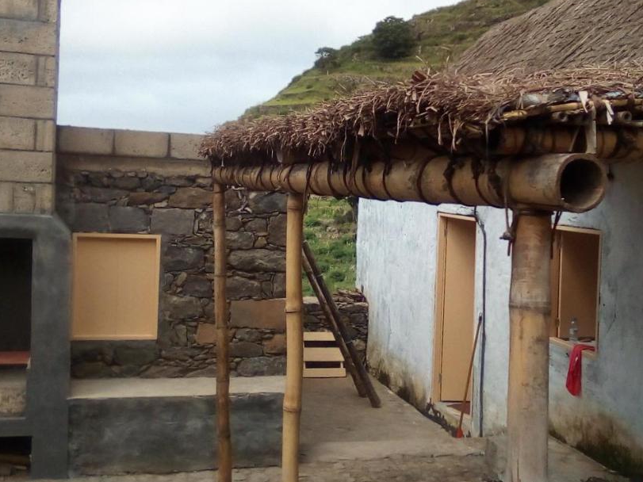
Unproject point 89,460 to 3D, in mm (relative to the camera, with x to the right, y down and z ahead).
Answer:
(-1862, 1764, 6701)

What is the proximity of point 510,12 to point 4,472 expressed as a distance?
103 ft

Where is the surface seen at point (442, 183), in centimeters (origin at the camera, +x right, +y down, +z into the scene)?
(46, -22, 319)

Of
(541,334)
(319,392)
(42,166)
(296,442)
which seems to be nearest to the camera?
(541,334)

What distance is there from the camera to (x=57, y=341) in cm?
660

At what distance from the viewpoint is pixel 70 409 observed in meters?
6.64

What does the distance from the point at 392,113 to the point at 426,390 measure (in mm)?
6909

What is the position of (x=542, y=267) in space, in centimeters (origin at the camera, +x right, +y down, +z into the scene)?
(68, 8, 259)

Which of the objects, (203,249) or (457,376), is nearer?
(203,249)

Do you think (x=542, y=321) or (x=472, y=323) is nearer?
(x=542, y=321)

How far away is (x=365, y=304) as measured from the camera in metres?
12.3

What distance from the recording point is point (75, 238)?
23.2 ft

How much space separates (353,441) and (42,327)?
3.04 metres

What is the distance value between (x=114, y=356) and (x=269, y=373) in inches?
53.5

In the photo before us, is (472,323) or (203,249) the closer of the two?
(203,249)

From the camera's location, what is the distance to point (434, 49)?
28206 millimetres

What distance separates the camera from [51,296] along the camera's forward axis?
6.60 m

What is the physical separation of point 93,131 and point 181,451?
2.74 m

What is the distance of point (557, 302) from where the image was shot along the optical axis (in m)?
7.00

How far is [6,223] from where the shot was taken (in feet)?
21.3

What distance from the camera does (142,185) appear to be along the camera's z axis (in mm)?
7170

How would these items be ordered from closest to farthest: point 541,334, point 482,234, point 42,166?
point 541,334, point 42,166, point 482,234

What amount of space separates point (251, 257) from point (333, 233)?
13308 millimetres
